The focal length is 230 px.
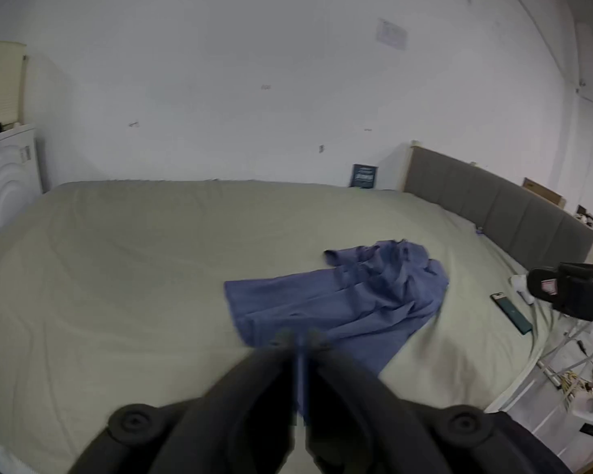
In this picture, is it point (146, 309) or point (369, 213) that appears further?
point (369, 213)

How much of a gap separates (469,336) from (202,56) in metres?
1.39

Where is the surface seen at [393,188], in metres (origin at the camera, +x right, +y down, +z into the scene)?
(0.660, -0.327, 1.450)

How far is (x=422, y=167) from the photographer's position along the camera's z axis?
1.18 m

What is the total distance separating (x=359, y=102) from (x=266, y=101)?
521 mm

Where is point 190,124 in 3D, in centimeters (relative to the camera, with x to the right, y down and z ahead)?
(-50.5, -53.0, 93.5)

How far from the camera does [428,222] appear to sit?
891 millimetres

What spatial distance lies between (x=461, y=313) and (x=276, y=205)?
67.2cm

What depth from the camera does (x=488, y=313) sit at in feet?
1.44

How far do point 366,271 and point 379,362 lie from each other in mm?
221

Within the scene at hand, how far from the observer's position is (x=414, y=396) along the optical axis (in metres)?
0.27

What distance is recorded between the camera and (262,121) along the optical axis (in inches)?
40.58

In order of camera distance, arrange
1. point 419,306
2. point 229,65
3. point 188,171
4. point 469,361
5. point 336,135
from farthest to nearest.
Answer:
point 336,135 > point 188,171 > point 229,65 > point 419,306 > point 469,361

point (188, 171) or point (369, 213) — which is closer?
point (369, 213)

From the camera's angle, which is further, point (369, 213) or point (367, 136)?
point (367, 136)

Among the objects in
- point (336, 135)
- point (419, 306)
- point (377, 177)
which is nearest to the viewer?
point (419, 306)

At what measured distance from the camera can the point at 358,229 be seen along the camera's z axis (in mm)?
743

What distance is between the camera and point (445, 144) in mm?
1395

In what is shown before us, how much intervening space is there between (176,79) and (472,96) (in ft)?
6.68

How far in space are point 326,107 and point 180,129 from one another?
29.27 inches

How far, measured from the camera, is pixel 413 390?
0.28m

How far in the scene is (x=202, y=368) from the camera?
0.27 m

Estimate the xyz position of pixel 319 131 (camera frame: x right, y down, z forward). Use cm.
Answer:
(12.1, -56.3, 113.5)
